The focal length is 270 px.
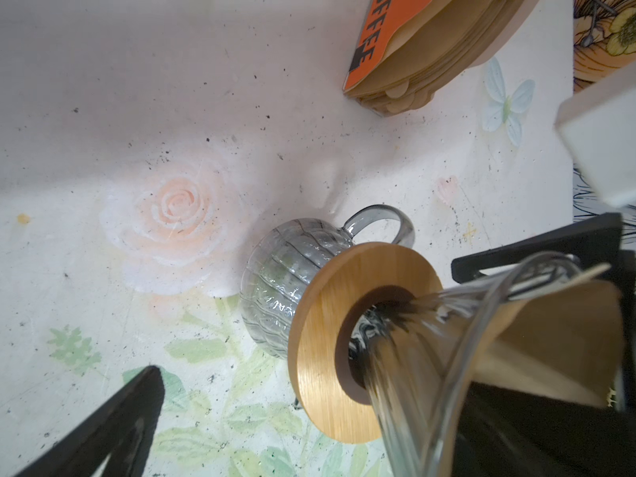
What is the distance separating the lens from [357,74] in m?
0.228

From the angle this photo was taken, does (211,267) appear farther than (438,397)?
Yes

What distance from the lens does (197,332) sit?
20.4 cm

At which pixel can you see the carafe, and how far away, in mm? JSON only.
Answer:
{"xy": [273, 289], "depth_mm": 178}

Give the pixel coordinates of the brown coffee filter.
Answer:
[567, 334]

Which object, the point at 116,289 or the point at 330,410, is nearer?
the point at 330,410

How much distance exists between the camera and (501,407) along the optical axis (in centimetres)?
7.6

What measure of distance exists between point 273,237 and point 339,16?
0.629 feet

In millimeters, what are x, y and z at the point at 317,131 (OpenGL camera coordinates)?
(-2, 89, -235)

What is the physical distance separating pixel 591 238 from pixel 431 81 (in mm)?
152

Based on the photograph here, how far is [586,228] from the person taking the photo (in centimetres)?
14.5

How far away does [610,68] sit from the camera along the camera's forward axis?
44.8 cm

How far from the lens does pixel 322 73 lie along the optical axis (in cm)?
23.1

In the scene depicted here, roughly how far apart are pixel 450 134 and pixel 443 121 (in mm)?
19

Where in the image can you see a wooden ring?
(315,330)

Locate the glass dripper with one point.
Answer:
[417,372]

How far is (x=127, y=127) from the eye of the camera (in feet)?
0.549

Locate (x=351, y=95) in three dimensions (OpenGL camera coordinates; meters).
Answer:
(0.029, 0.121, -0.242)

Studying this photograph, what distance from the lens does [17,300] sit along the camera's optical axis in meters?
0.150

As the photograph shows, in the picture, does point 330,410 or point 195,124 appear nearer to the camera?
point 330,410

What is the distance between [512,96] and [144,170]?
43.2 centimetres
